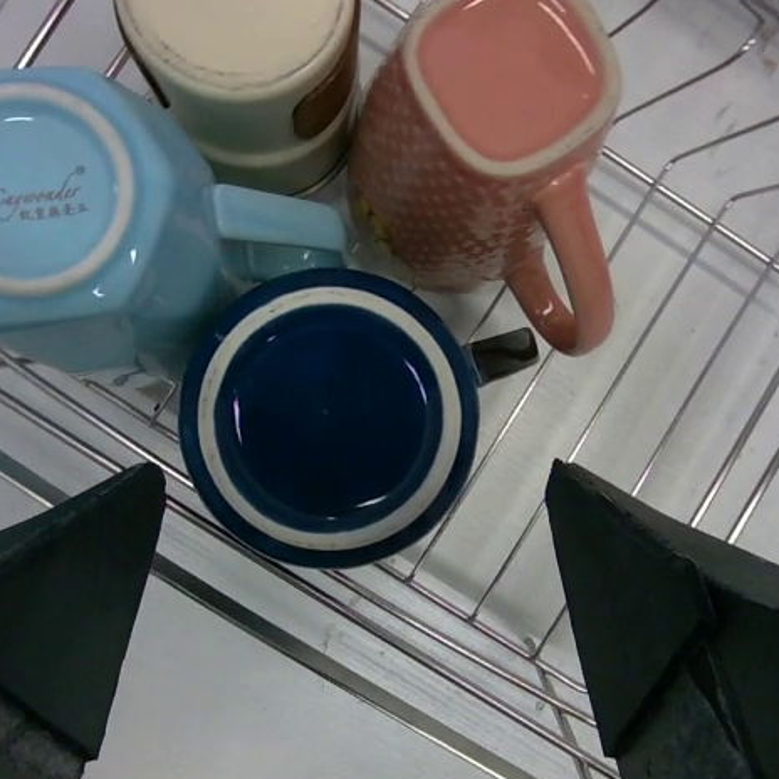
Is the salmon-pink mug at <496, 94> at a distance of less than 5.7 cm from the tips of the gripper fingers? Yes or no?
no

Should the end effector go left or right so it's aligned with the light blue cup at <59, 207>?
left

How far must you still advance to be level with the light blue cup at <59, 207>? Use centimetres.
4.7 cm

